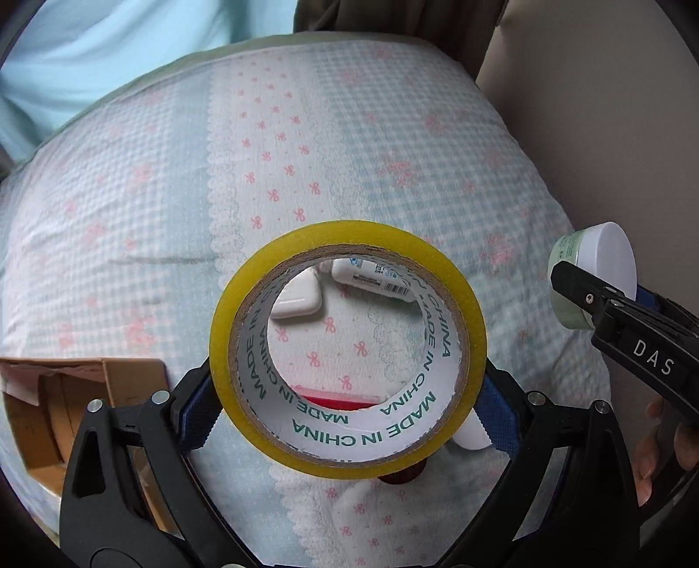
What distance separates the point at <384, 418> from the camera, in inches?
4.1
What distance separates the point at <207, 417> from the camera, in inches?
3.0
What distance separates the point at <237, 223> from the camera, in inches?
10.9
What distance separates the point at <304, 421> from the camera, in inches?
3.9
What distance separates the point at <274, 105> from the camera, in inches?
13.0
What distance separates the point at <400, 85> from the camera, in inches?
14.6
